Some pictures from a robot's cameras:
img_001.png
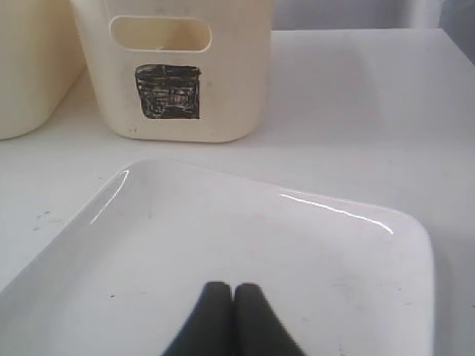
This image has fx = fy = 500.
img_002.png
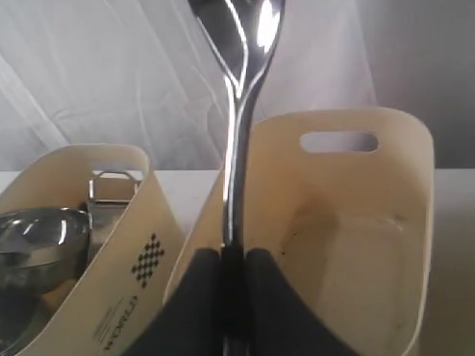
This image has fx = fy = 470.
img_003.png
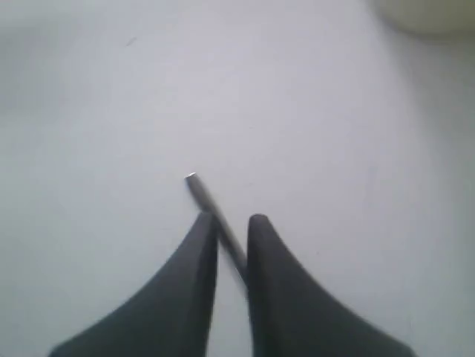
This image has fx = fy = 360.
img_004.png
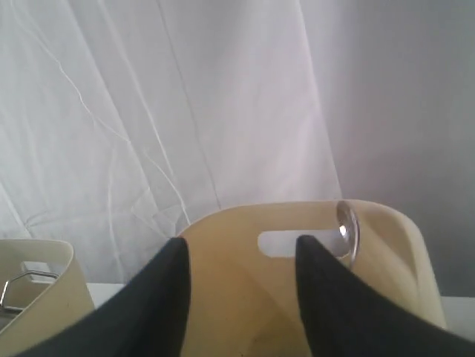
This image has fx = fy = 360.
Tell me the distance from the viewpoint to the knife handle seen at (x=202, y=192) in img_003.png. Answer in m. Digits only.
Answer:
0.273
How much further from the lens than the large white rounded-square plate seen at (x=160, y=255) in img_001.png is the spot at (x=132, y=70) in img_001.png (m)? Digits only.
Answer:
0.066
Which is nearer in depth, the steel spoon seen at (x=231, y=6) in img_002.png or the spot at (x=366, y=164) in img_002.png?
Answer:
steel spoon seen at (x=231, y=6) in img_002.png
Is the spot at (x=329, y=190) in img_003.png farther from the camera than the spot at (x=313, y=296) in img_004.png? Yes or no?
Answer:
Yes.
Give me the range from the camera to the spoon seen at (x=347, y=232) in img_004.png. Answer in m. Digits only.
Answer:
0.266
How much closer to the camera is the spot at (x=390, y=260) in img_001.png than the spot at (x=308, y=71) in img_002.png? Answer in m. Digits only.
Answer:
0.241
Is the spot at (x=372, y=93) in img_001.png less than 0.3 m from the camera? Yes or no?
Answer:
No.
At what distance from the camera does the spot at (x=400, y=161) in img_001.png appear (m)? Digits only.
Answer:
0.449
